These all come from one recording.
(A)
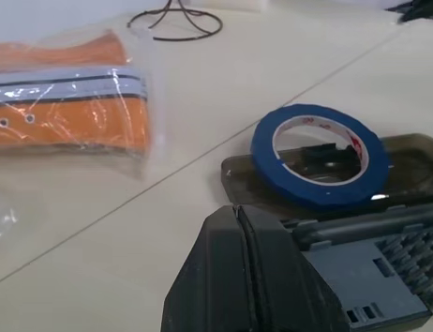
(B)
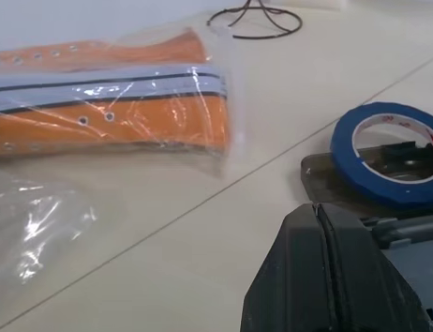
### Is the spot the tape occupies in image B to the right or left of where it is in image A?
right

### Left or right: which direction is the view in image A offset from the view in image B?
right

